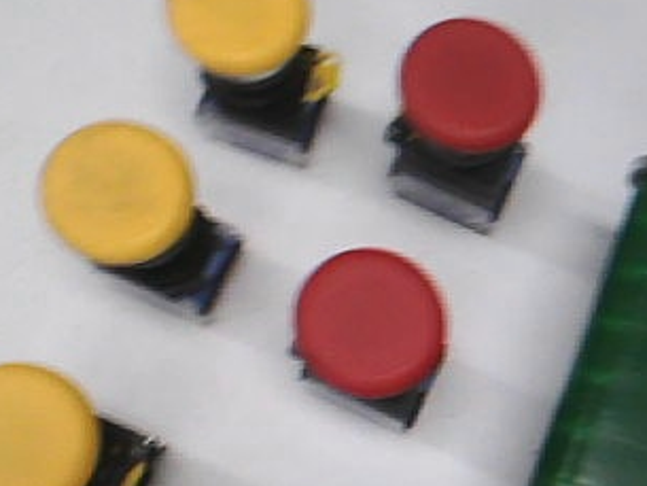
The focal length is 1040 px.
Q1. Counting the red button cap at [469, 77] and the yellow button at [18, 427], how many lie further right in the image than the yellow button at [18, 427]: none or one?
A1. one

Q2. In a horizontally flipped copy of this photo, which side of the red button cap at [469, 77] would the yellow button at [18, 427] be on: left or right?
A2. right

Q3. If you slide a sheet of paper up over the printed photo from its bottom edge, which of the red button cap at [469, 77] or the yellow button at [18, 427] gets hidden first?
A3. the yellow button

